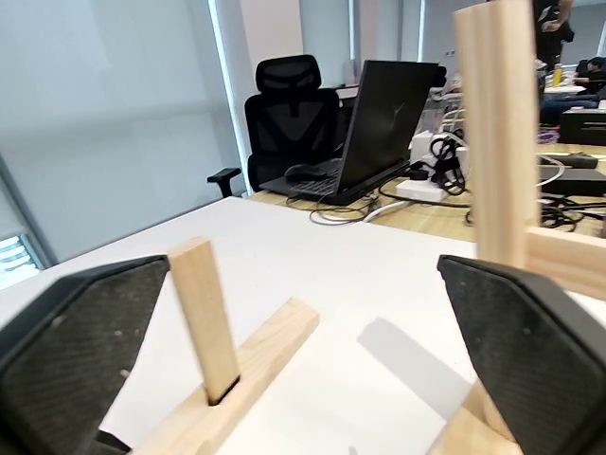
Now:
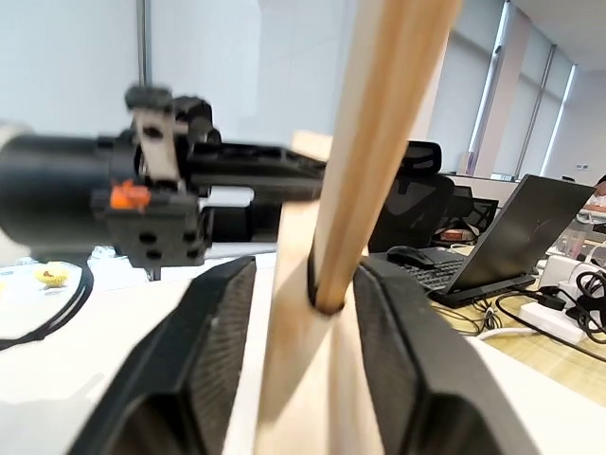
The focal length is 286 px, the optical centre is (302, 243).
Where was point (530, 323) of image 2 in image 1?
[404, 197]
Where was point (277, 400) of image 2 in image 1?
moved
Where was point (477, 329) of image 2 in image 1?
[363, 214]
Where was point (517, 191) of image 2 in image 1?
[363, 79]
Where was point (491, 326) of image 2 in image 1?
[374, 209]
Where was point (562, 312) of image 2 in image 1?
[428, 180]
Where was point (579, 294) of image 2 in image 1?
[435, 160]
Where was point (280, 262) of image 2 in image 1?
moved
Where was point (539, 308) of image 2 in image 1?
[410, 183]
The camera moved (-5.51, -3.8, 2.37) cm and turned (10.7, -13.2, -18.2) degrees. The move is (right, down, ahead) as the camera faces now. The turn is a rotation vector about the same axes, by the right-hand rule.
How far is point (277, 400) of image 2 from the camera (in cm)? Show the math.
Same point in image 1: it moved, so can't triangulate
Depth by eye ≈ 8.8 cm
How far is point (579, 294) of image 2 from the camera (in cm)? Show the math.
Same point in image 1: (435, 160)
Lens distortion: small
Without the rotation = (435, 160) rotated by (-10.7, 13.2, 18.2) degrees = (535, 269)
Disparity in x = 535 − 579 = -44 px
Pixels from centre = 535 − 302 = 233 px
Depth = (focal length × move right − pixels from centre × move ahead) / disparity = (286 × (-5.51) − 233 × 2.37) / (-44) = (-1575.86 − 552.21) / (-44) = -2128.07 / (-44) = 48.4 cm
